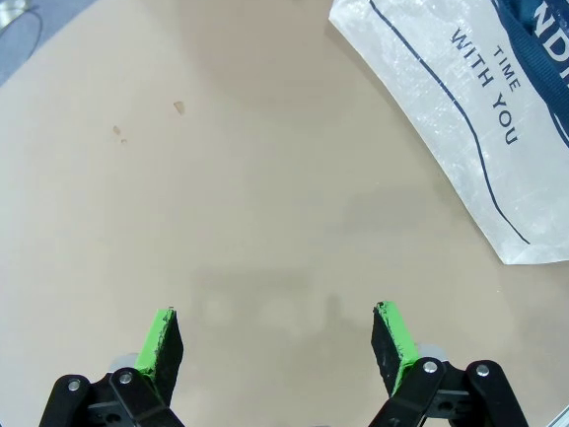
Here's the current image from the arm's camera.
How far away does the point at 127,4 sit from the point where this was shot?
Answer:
about 31.6 centimetres
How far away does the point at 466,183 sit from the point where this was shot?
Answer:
about 22.8 centimetres
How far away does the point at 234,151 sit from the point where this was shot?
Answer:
about 26.8 centimetres
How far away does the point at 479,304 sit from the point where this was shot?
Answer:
about 22.6 centimetres
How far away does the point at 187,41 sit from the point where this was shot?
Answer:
about 29.4 centimetres
